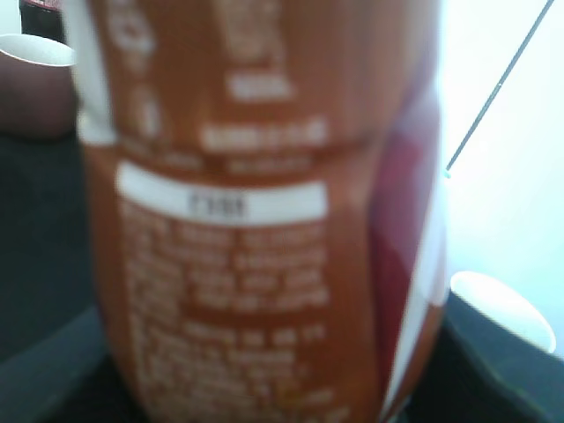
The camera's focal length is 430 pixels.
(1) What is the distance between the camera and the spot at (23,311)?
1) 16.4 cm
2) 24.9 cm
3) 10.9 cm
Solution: 2
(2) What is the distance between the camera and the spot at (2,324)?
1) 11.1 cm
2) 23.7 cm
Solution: 2
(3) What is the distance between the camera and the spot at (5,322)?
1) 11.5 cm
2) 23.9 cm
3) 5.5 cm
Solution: 2
